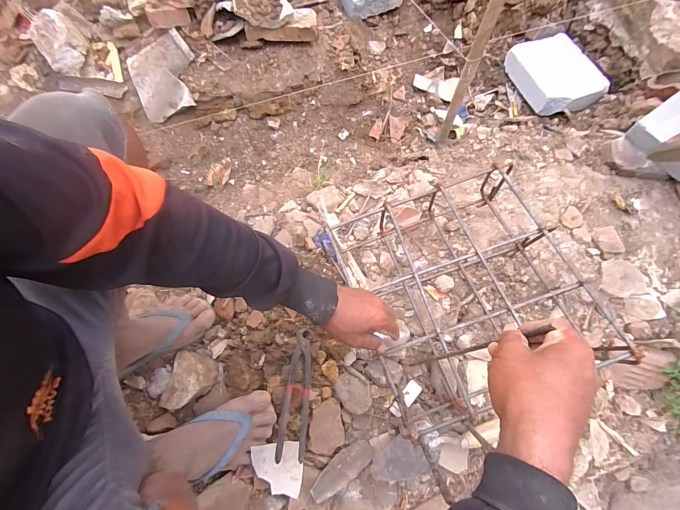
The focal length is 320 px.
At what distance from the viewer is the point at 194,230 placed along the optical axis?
1.076ft

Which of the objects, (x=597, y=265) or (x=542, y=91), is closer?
(x=597, y=265)

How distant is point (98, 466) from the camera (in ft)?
0.946

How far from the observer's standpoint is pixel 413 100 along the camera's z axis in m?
1.148

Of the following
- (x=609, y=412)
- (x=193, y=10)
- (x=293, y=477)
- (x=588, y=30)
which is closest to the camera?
(x=293, y=477)

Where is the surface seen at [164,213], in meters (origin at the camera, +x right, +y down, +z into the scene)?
(-0.173, -0.041, 0.312)

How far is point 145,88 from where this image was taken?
95.3cm

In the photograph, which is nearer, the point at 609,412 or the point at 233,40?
the point at 609,412

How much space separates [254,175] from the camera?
107.2cm

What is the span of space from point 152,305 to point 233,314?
7.60 inches

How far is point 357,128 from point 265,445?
3.201ft

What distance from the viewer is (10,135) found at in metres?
0.239

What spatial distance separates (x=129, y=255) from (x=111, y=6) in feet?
3.628

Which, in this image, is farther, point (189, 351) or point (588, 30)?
point (588, 30)

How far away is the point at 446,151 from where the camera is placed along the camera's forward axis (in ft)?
2.858

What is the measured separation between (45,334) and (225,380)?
0.387m

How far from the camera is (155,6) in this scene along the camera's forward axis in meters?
0.923

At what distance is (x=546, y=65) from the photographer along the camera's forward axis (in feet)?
3.475

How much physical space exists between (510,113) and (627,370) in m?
0.881

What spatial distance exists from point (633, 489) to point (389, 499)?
0.578 m

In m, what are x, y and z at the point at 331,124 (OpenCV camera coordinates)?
(-0.029, -0.454, 1.102)

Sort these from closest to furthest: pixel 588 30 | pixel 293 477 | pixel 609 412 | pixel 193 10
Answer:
pixel 293 477 < pixel 609 412 < pixel 193 10 < pixel 588 30

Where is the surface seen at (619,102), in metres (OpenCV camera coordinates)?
(0.864, -0.471, 0.979)
